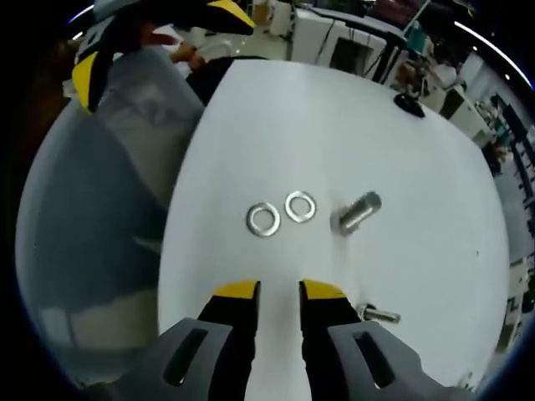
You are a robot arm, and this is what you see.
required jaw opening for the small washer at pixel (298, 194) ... 3.5 cm
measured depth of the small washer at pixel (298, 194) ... 19.8 cm
